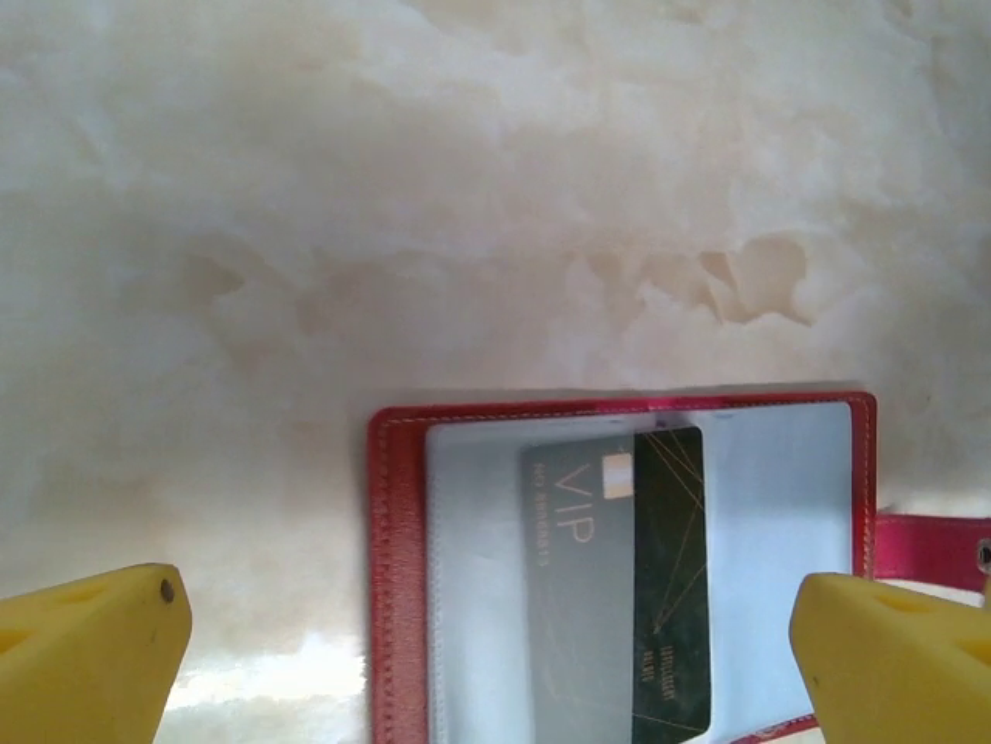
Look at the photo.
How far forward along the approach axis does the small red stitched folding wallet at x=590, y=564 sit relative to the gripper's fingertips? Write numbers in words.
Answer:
five centimetres
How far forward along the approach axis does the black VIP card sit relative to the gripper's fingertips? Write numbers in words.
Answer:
five centimetres
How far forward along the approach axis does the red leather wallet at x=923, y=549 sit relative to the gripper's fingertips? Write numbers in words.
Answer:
eight centimetres
